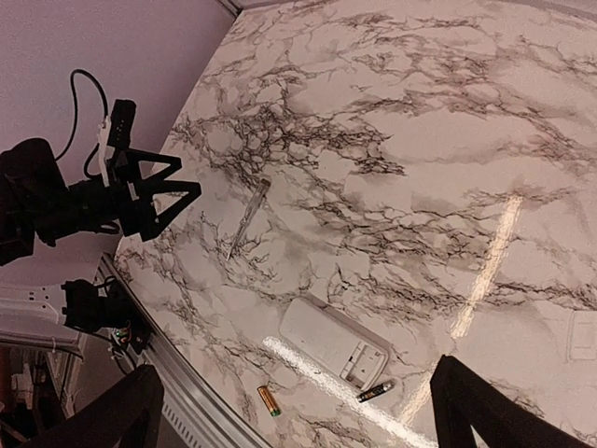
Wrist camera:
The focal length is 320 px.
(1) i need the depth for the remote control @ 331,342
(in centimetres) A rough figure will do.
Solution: 33 cm.
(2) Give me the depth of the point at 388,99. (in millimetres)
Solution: 395 mm.
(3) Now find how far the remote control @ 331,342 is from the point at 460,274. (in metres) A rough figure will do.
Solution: 0.15 m.
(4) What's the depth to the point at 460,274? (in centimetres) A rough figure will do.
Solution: 29 cm.
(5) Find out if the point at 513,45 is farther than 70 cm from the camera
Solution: No.
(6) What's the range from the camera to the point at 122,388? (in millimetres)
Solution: 72 mm.
